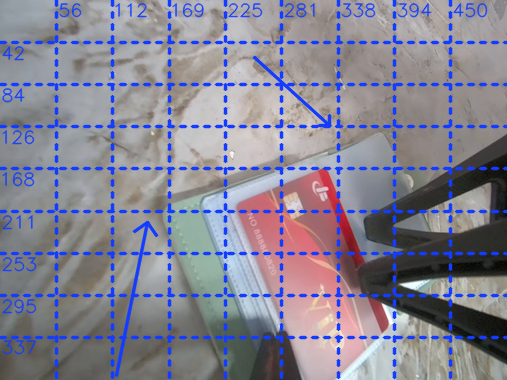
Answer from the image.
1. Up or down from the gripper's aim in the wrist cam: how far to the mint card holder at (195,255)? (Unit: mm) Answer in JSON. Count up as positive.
{"up_mm": 33}
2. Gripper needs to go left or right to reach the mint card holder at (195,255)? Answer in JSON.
{"answer": "left"}
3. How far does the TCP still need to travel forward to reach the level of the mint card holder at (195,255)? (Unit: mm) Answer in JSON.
{"answer_mm": 15}
